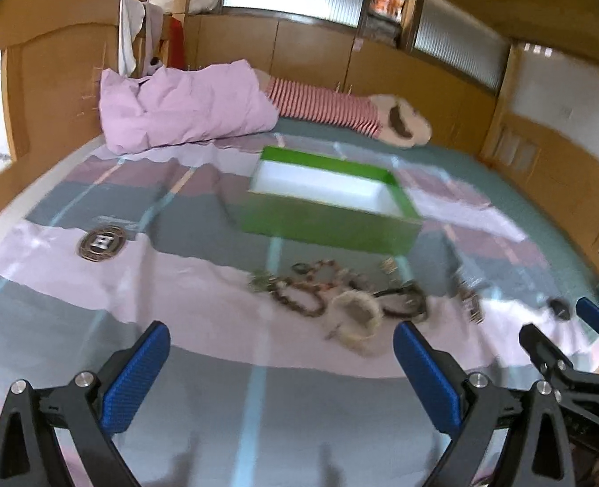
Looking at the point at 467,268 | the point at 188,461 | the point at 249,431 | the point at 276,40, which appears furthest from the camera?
the point at 276,40

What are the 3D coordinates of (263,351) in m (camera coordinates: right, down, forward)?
(-0.035, 0.108, 0.256)

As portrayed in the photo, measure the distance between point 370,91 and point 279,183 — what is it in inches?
41.62

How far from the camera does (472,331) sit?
1.053 feet

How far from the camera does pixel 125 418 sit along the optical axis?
5.9 cm

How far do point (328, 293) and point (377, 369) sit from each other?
11.5cm

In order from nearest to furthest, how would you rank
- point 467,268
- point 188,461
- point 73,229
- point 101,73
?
point 188,461 → point 73,229 → point 467,268 → point 101,73

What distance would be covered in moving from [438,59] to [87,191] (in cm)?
172.0

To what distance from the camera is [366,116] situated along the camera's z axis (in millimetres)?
1072

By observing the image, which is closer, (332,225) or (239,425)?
(239,425)

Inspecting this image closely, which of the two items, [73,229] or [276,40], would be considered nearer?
[73,229]

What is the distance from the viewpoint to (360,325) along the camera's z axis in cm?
30.5

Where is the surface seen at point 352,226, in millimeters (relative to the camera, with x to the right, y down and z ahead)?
(78, -25, 393)

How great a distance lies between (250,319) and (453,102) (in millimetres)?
1667

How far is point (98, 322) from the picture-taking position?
0.729ft

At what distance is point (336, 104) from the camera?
106.5cm

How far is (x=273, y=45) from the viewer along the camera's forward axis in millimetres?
1053

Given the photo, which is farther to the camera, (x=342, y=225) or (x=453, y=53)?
(x=453, y=53)

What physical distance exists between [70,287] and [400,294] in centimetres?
43.3

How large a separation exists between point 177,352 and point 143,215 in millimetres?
219

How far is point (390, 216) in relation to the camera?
1.249 feet

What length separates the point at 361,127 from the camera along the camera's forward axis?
1.082 m

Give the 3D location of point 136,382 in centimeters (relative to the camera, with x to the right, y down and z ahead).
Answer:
(-5.3, 4.7, 7.0)
